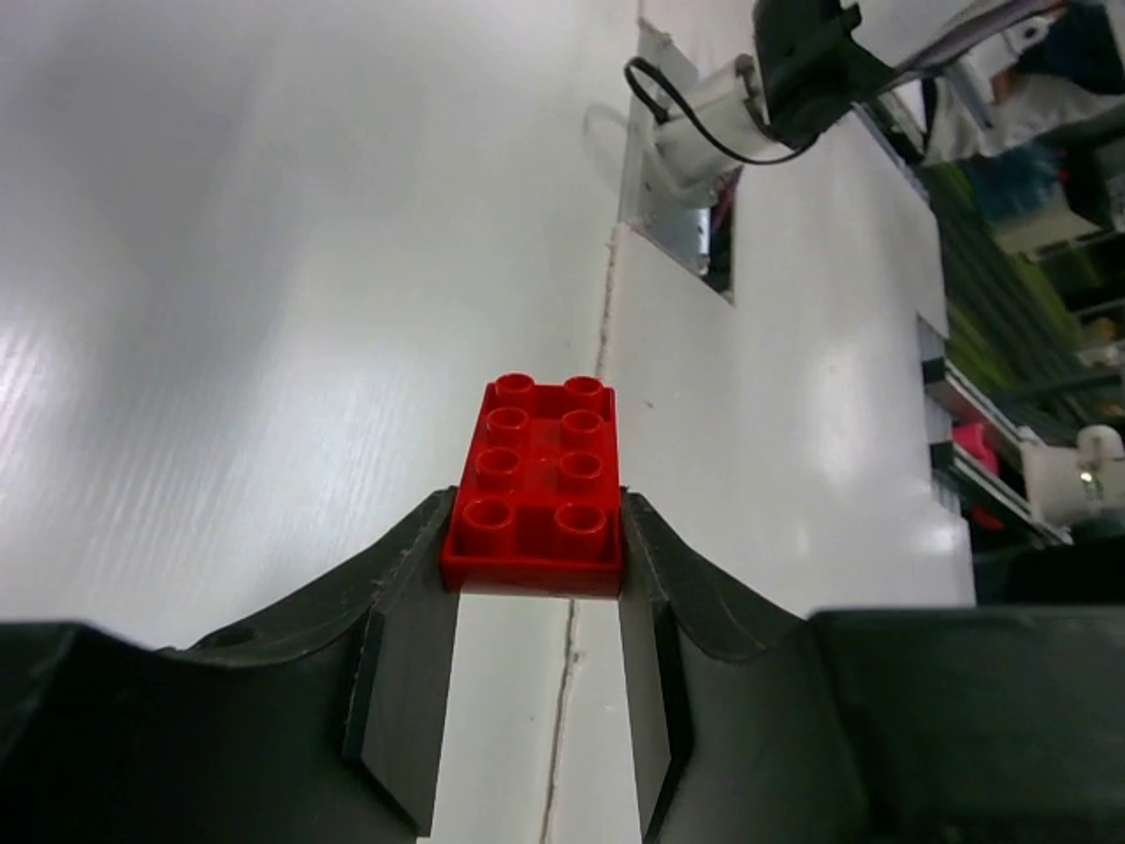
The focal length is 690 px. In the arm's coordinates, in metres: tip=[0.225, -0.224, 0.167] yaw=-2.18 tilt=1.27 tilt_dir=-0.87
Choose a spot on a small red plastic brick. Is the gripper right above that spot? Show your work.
Small red plastic brick: at (537, 480)
Spot straight below the gripper: (538, 508)
Error right in the image: about -0.009 m
Error up in the image: about 0.004 m
Image right, in the arm's axes = (cos(yaw), sin(yaw)) = (cos(-2.18), sin(-2.18)) = (-0.572, -0.820)
Image up, in the arm's axes = (-sin(yaw), cos(yaw)) = (0.820, -0.572)
Move = error right * image right + error up * image up = -0.009 * (-0.572, -0.820) + 0.004 * (0.820, -0.572) = (0.008, 0.005) m
Target = tip + move = (0.225, -0.224) + (0.008, 0.005) = (0.233, -0.219) m
Distance to move = sqrt(0.008^2 + 0.005^2) = 0.009 m
Lined up (within 0.02 m)? 0.009 < 0.02, so yes
